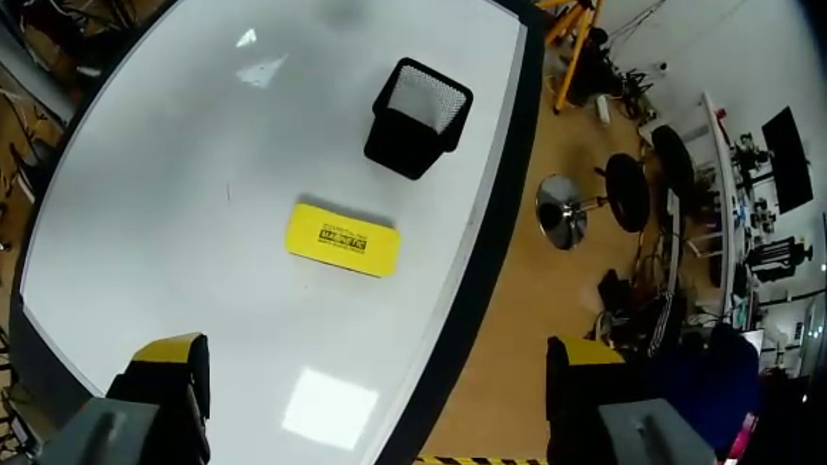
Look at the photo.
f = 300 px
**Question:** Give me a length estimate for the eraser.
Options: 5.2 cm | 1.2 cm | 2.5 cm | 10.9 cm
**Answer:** 10.9 cm

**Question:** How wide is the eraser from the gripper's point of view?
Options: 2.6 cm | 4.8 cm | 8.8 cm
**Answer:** 4.8 cm

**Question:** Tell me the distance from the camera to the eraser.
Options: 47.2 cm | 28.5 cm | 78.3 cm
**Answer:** 28.5 cm

